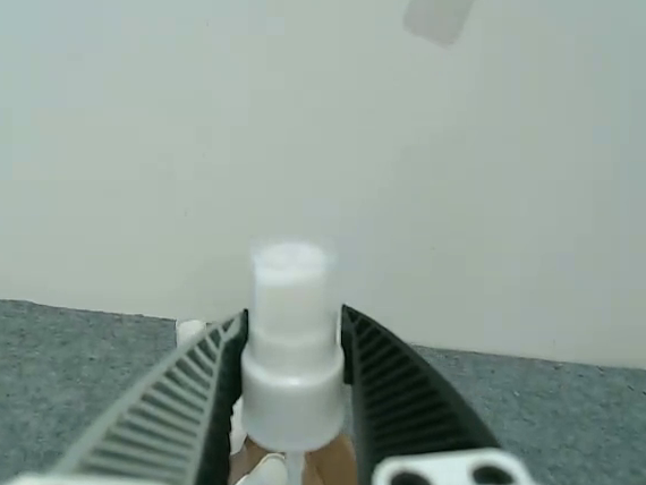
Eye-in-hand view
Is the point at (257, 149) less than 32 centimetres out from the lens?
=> no
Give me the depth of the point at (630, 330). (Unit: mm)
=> The estimated depth of the point at (630, 330) from the camera is 712 millimetres.
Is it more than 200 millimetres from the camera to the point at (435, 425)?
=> no
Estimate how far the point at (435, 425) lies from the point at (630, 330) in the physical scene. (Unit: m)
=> The distance from the point at (630, 330) to the point at (435, 425) is 0.748 metres.
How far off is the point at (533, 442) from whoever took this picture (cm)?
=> Looking through the camera, the point at (533, 442) is about 53.1 centimetres away.
